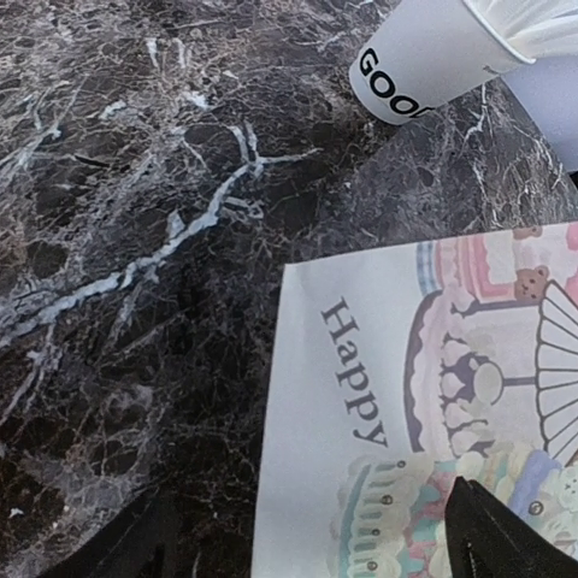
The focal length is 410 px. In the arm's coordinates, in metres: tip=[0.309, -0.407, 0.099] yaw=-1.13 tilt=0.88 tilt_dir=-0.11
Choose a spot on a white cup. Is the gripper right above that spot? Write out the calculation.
White cup: at (435, 48)
Spot straight below the gripper: (206, 468)
Gap right in the image: about 0.092 m
Gap up in the image: about 0.219 m
Image right, in the arm's axes = (cos(yaw), sin(yaw)) = (cos(-1.13), sin(-1.13)) = (0.427, -0.904)
Image up, in the arm's axes = (-sin(yaw), cos(yaw)) = (0.904, 0.427)
Move = gap right * image right + gap up * image up = 0.092 * (0.427, -0.904) + 0.219 * (0.904, 0.427) = (0.237, 0.010) m
Goal = tip + move = (0.309, -0.407) + (0.237, 0.010) = (0.546, -0.397) m
Length of the move = sqrt(0.237^2 + 0.010^2) = 0.237 m
Lined up (within 0.02 m)? 0.237 >= 0.02, so no
